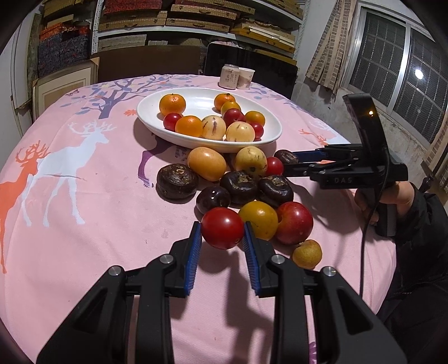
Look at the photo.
When you look at this picture and think about how far things are from the camera, which would you say is nearer, the red cherry tomato at x=221, y=225 or the white plate?
The red cherry tomato.
Let me know whether the red cherry tomato at x=221, y=225 exceeds 70 millimetres in width.
No.
How far is the white plate at x=199, y=99 to the red cherry tomato at x=221, y=225? [millimetres]
341 millimetres.
